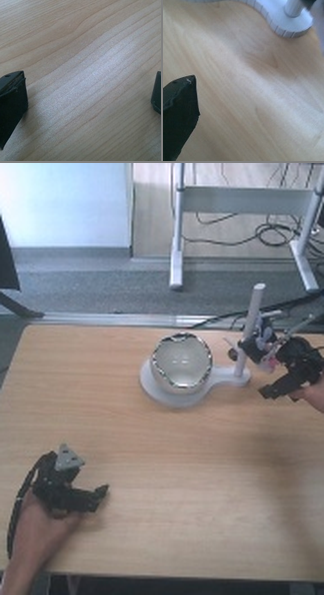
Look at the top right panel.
### Please report the distance between the lens and the spot at pixel (168,61).
Roughly 8.3 inches.

### In the actual world, the spot at pixel (271,21) is how far from the spot at pixel (303,50)?
Roughly 2.0 inches.

### need distance the spot at pixel (294,88) to the spot at pixel (249,12)
Roughly 4.2 inches.

### More than 3 inches between the camera and the spot at pixel (303,50)? (Y/N)
Y.

### Looking at this photo, what's the depth of the spot at pixel (254,153)?
Roughly 7.8 inches.

